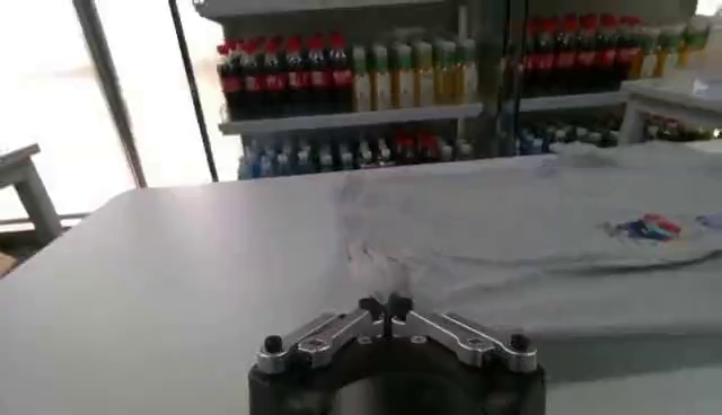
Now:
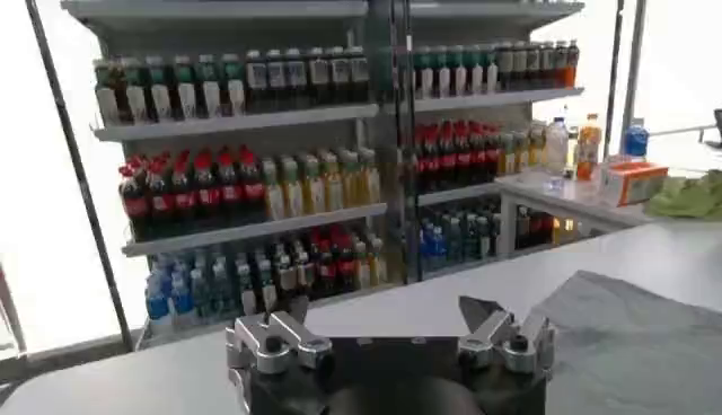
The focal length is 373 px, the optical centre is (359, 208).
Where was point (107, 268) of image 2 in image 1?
[205, 138]
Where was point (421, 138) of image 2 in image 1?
[534, 29]
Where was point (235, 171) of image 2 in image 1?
[324, 57]
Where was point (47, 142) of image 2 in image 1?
[162, 28]
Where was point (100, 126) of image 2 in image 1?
[201, 2]
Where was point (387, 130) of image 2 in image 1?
[493, 17]
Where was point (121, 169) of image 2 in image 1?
[219, 47]
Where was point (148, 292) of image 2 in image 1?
[239, 171]
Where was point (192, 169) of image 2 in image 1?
[283, 52]
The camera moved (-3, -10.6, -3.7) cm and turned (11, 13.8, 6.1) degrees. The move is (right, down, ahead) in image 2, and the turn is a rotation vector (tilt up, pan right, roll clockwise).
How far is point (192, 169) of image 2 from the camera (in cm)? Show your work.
In image 1: (283, 52)
Lens distortion: small
Without the rotation = (283, 52) rotated by (-11, -13.8, -6.1) degrees = (177, 135)
Disparity in y = 135 - 169 = -34 px
Pixels from centre = 135 - 208 = -73 px
Depth = (focal length × move down - pixels from centre × move ahead) / disparity = (373 × (-10.6) - (-73) × (-3.7)) / (-34) = (-3953.8 - 270.1) / (-34) = -4223.9 / (-34) = 124.2 cm
